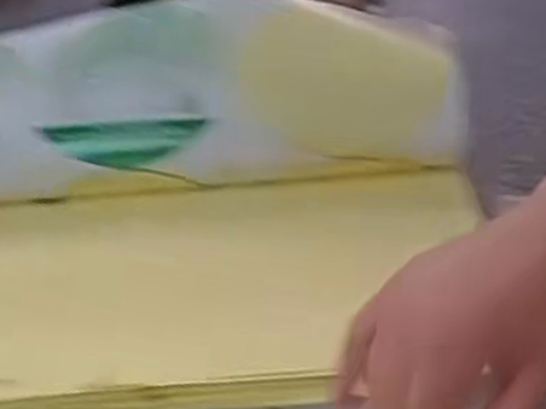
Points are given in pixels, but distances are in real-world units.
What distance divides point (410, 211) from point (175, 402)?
8.98 inches

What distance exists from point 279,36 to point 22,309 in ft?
1.047

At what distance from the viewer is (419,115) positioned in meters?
0.881

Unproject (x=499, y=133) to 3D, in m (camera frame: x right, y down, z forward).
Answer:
(0.396, -0.125, 1.648)

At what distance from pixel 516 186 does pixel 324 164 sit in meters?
0.982

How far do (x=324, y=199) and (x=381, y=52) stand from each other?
18.1 centimetres

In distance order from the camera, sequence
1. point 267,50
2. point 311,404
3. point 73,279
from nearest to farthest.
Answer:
point 311,404 < point 73,279 < point 267,50

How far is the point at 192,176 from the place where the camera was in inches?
27.16

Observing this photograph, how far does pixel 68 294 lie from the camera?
635 mm

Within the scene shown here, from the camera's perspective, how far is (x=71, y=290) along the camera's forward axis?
638mm

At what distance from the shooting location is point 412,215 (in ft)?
2.224

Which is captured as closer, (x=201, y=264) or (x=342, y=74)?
(x=201, y=264)

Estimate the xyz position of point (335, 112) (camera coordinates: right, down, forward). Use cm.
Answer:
(5.7, -8.4, 87.0)

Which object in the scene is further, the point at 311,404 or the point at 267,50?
the point at 267,50

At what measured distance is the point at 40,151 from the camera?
692mm

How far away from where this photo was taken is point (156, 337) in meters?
0.622

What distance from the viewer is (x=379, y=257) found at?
2.176 feet

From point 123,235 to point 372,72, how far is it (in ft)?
0.942

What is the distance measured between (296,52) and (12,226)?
0.281 m

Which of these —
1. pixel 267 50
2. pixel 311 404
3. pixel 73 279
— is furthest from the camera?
pixel 267 50

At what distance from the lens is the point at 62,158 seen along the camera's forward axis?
691mm

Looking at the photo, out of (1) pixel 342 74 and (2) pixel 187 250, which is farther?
(1) pixel 342 74

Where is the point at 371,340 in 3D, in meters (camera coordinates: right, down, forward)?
(0.047, 0.064, 0.452)
